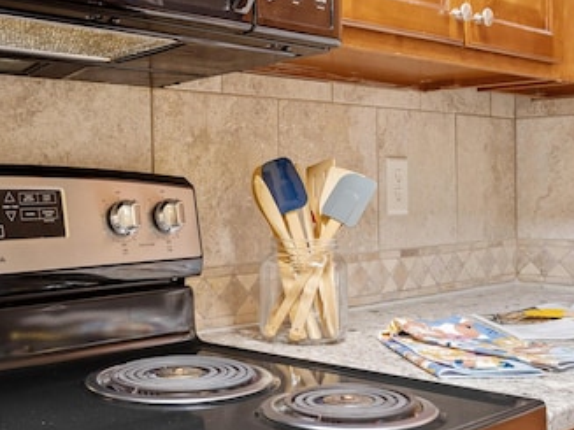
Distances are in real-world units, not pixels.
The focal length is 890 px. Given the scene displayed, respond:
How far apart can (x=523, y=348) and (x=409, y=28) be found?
501 millimetres

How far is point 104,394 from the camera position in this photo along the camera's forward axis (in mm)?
975

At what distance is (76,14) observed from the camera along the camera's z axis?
0.88 m

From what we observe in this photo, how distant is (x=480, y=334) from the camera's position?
4.58 ft

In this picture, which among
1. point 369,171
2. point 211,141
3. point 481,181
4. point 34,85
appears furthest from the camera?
point 481,181

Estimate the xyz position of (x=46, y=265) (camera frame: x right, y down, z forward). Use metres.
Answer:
(-0.30, 0.06, 1.09)

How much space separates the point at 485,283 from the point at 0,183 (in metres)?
1.33

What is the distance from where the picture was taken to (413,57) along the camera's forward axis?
4.65ft

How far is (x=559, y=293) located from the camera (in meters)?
2.07

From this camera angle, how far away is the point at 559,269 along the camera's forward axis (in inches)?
84.1

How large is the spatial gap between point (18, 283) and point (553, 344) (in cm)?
80

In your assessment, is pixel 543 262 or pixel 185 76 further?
pixel 543 262

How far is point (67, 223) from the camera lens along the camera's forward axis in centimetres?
112

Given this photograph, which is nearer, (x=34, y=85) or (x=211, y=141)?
(x=34, y=85)

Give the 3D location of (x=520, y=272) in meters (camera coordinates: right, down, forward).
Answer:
(0.55, 0.14, 2.19)

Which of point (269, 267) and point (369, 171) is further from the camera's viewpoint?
point (369, 171)

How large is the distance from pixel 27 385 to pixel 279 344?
0.43 metres

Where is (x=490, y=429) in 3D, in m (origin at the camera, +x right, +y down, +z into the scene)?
(0.20, 0.21, 0.90)

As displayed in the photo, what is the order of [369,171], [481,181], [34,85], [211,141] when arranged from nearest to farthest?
[34,85]
[211,141]
[369,171]
[481,181]

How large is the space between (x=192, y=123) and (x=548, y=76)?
28.7 inches

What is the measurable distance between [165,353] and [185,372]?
180 millimetres

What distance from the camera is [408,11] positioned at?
54.2 inches

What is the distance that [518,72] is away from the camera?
165 centimetres
